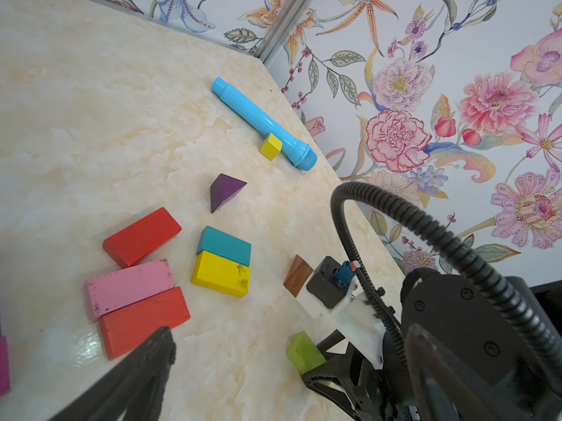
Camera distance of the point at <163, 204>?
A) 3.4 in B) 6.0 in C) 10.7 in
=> C
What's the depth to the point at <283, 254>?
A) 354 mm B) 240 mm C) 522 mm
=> A
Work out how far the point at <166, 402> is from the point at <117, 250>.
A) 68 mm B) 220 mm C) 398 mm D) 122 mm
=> D
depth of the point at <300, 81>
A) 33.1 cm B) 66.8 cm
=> B
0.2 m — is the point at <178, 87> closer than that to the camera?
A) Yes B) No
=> B
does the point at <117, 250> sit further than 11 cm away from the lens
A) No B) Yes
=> B
